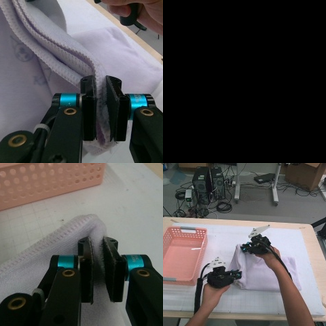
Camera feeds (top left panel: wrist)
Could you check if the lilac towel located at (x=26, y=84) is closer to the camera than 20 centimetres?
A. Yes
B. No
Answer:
A.
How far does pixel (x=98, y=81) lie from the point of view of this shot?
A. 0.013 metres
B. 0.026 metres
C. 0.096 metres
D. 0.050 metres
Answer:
C.
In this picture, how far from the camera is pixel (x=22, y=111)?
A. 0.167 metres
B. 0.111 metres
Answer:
A.
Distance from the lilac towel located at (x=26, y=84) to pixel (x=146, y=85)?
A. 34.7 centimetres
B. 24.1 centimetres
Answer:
B.
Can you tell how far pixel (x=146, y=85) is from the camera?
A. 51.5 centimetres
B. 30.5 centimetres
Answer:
B.
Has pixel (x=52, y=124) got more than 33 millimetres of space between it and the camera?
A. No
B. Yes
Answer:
B.
